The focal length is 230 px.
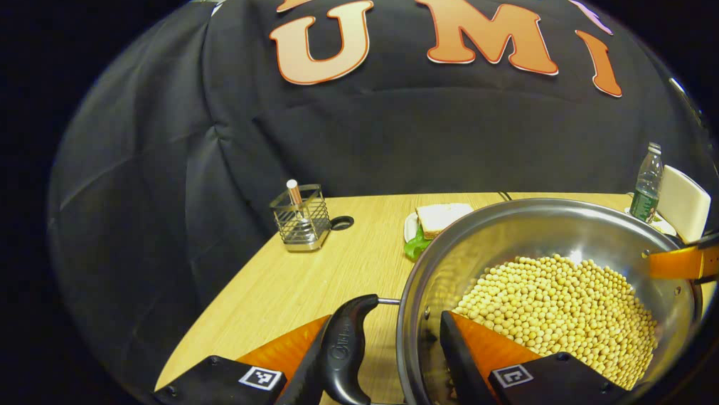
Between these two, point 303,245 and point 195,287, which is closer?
point 303,245

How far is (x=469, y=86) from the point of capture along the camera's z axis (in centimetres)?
45.5

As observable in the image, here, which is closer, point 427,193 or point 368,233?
point 368,233

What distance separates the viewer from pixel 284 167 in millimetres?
733

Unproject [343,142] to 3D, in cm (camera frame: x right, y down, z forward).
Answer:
(-4.9, -19.6, 63.6)

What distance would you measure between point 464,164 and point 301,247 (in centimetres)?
48.4

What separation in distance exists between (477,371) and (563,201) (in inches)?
8.21

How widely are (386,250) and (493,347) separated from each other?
372mm

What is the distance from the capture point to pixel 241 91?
2.005 feet

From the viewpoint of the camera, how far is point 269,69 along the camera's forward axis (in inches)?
21.90

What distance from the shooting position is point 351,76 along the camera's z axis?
1.717 ft

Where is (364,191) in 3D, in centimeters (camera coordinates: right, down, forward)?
(1.5, -3.8, 70.6)

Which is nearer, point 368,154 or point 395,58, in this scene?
point 395,58

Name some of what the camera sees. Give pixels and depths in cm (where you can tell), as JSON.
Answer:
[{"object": "plated sandwich", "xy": [439, 218]}, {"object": "wire caddy", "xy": [301, 218]}, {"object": "steel pot", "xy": [545, 232], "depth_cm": 17.0}]

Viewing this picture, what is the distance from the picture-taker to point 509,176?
1.777 ft

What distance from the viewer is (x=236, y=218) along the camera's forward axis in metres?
0.771

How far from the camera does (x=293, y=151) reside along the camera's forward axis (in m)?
0.691

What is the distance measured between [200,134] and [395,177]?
69.6 centimetres
